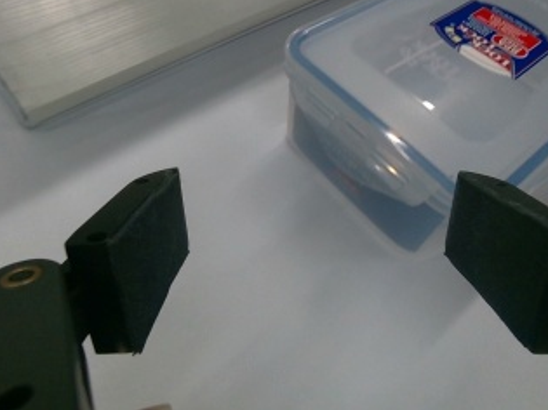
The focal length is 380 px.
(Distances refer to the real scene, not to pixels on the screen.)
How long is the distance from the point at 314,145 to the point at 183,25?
14.3cm

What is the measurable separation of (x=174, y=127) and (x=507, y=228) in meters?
0.20

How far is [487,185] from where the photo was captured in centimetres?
9.0

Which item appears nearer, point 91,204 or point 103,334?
point 103,334

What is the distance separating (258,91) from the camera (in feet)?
0.85

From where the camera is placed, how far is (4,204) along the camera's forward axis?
20.3 cm

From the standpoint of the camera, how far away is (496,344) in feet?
0.58

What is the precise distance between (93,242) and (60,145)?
18.3cm

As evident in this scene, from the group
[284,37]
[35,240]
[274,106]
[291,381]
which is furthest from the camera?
[284,37]

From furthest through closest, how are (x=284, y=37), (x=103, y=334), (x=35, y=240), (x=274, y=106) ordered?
(x=284, y=37) → (x=274, y=106) → (x=35, y=240) → (x=103, y=334)

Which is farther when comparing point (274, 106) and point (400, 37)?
point (274, 106)

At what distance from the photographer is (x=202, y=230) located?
7.90 inches

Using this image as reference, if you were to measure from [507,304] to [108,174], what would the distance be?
7.93 inches

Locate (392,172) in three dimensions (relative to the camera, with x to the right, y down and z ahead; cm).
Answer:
(4.8, -1.3, 15.2)

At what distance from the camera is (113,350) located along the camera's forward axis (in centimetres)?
7.9

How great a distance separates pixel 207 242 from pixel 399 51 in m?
0.13

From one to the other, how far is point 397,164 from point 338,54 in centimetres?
6.1

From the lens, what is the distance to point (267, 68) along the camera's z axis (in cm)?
27.1

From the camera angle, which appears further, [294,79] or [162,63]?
[162,63]

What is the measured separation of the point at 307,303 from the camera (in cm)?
18.3

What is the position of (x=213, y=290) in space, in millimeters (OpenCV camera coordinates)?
(-29, 41, 184)

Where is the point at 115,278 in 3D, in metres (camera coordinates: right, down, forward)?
(-0.030, 0.014, 0.073)

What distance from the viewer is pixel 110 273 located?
0.07 m
